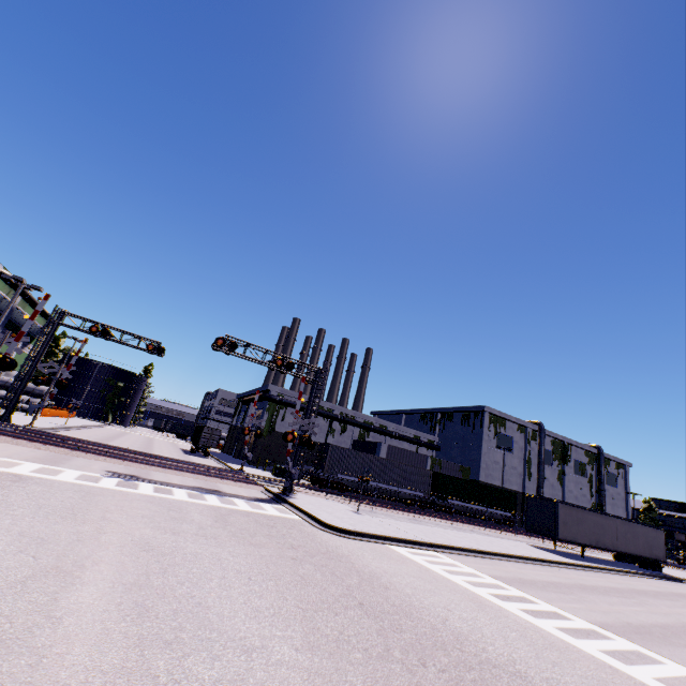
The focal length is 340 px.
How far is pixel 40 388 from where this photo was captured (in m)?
48.2

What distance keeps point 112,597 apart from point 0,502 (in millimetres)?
5793

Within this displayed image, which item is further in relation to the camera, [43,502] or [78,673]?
[43,502]

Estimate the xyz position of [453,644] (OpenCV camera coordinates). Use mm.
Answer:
(2126, 5783, 6574)

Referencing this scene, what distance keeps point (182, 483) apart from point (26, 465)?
21.7ft

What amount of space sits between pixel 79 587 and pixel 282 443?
43.1 m

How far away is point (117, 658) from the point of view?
4043 millimetres

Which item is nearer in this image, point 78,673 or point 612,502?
point 78,673

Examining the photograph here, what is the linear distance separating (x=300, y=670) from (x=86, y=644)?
2701mm

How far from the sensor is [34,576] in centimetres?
543

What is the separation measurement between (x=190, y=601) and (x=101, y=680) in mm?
2264

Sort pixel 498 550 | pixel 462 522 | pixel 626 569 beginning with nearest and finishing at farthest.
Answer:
pixel 498 550 → pixel 626 569 → pixel 462 522

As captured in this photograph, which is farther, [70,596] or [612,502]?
[612,502]

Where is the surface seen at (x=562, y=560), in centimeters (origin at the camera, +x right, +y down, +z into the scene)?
(1407, 1393, 2202)

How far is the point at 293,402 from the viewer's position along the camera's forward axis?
1866 inches

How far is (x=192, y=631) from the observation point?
4.95m

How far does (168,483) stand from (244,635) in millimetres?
14008

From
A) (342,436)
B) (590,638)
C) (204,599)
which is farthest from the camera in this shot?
(342,436)

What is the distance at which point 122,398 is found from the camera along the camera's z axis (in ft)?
259

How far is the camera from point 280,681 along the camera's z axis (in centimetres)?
434

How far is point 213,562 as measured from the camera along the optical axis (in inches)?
310

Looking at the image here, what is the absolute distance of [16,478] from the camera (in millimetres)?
11086

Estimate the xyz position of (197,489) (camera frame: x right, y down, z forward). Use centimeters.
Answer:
(-738, 744, 1744)
